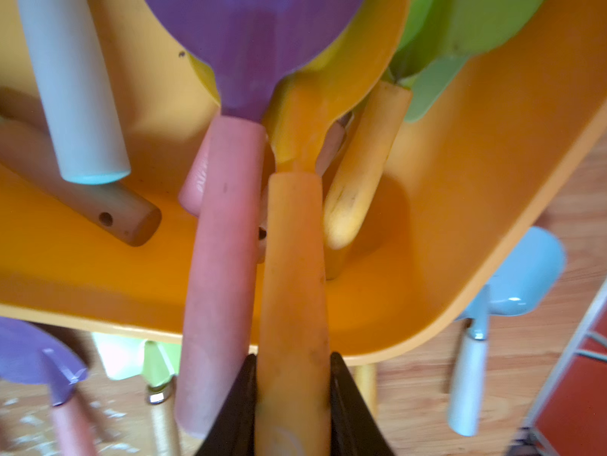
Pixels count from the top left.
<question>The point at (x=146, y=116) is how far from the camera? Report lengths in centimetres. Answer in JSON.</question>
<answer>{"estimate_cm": 12.8}</answer>
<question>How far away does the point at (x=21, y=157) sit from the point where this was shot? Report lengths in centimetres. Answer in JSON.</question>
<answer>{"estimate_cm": 11.5}</answer>
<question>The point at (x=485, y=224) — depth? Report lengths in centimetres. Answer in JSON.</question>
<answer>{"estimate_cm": 11.0}</answer>
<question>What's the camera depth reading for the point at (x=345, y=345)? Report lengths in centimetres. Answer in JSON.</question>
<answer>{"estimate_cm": 13.4}</answer>
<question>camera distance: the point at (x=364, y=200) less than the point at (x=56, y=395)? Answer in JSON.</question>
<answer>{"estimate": true}</answer>
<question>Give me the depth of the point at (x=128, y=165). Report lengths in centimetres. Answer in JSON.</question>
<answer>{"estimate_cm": 11.4}</answer>
